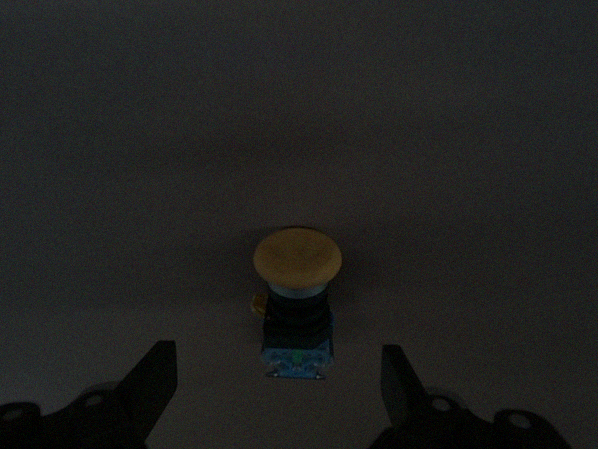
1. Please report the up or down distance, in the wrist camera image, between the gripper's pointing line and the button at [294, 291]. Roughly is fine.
4 centimetres up
